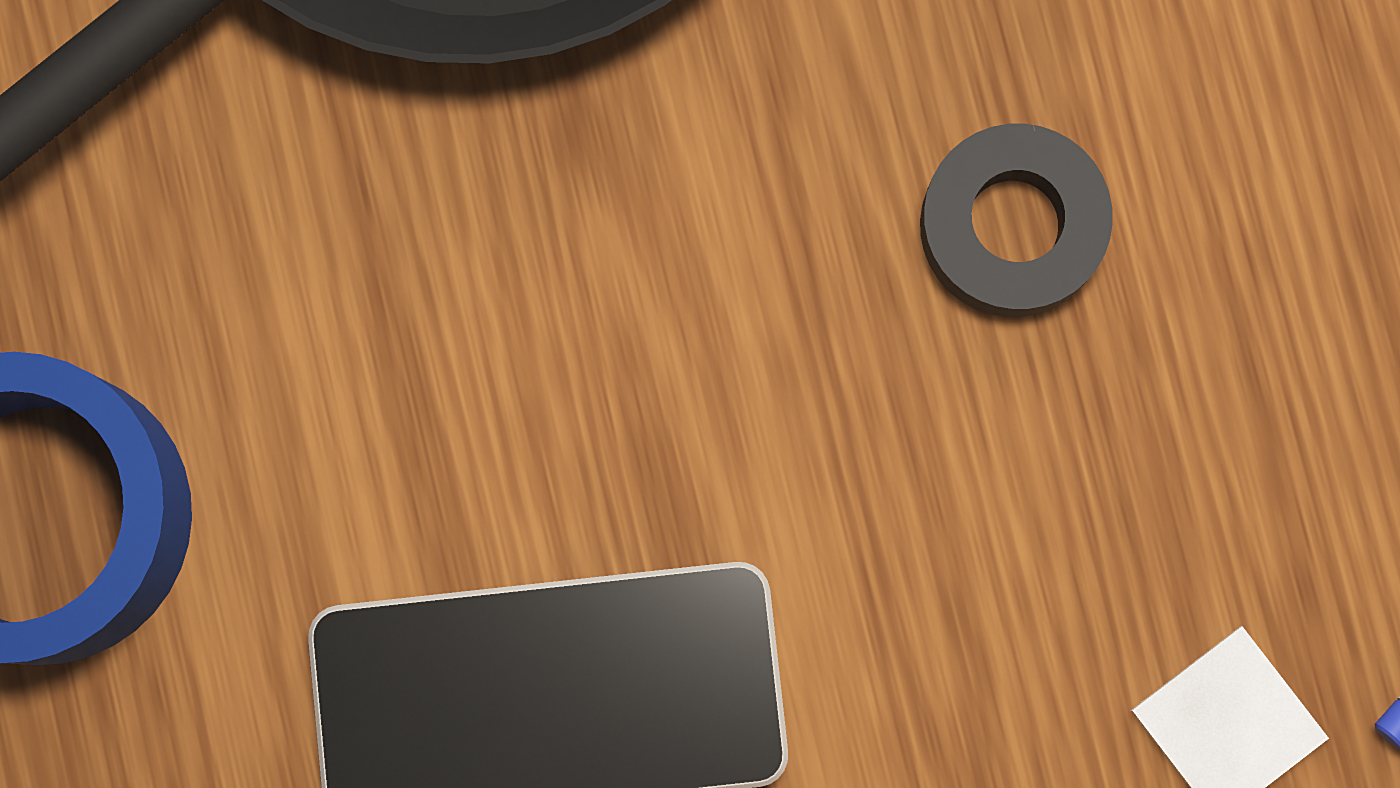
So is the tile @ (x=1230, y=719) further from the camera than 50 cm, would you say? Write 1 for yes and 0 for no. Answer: 1
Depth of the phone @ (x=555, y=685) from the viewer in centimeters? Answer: 90.4 cm.
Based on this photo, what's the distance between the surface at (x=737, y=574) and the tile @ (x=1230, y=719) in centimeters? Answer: 17.4 cm.
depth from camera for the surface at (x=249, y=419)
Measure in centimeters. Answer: 92.3 cm.
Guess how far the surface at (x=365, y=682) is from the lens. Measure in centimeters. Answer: 90.4 cm.
